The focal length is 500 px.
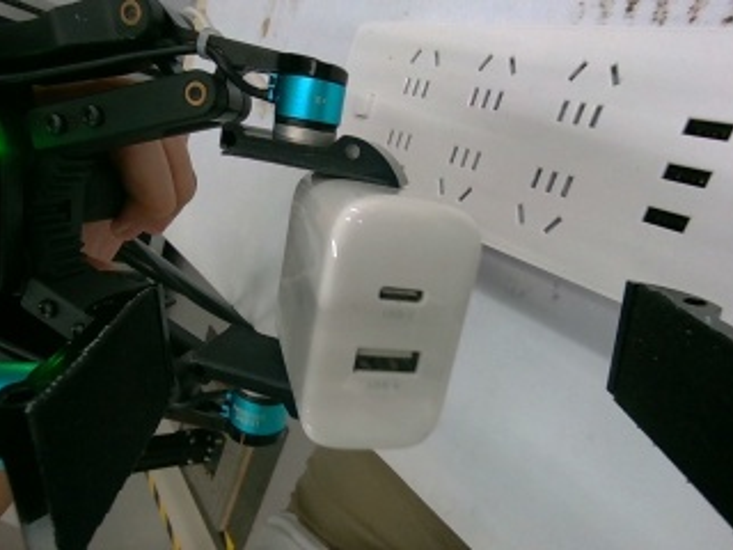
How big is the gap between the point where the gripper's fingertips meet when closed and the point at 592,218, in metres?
0.100

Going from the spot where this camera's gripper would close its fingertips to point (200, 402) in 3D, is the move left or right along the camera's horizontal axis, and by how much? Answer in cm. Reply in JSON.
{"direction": "left", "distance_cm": 4.0}

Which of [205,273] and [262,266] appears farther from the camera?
[205,273]

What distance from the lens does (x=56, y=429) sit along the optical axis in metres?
0.072

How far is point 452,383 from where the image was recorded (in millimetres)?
244

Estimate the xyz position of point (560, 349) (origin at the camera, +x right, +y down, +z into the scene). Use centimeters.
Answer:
(7.9, 3.0, 20.8)

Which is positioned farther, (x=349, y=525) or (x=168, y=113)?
(x=349, y=525)

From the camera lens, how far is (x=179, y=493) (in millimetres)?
2069

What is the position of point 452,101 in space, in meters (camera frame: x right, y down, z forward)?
(0.038, -0.076, 0.222)

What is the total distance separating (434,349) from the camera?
0.073 metres

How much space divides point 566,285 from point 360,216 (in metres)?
0.165

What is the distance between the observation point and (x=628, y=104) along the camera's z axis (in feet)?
0.554

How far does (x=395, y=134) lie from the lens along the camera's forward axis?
24.6 cm

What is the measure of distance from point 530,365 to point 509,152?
3.52 inches

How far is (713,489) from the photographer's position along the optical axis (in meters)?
0.096

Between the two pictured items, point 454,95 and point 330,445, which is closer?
point 330,445

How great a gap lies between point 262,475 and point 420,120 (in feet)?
5.453

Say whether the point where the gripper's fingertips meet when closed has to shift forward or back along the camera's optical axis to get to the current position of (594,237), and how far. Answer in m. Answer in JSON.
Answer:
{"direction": "forward", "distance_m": 0.060}

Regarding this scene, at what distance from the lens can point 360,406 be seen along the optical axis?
74 mm

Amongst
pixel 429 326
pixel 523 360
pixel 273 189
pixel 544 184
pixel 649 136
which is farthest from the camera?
pixel 273 189

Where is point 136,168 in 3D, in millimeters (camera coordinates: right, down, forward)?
(-71, -33, 148)

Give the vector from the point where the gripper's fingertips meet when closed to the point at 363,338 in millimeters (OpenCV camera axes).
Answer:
(-2, 3, -42)

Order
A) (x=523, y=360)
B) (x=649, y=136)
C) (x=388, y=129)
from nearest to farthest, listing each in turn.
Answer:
(x=649, y=136) < (x=523, y=360) < (x=388, y=129)

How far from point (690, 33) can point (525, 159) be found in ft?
0.200

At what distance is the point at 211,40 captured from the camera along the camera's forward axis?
87 mm

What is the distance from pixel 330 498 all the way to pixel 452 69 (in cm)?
39.6

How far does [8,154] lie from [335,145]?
2.39 inches
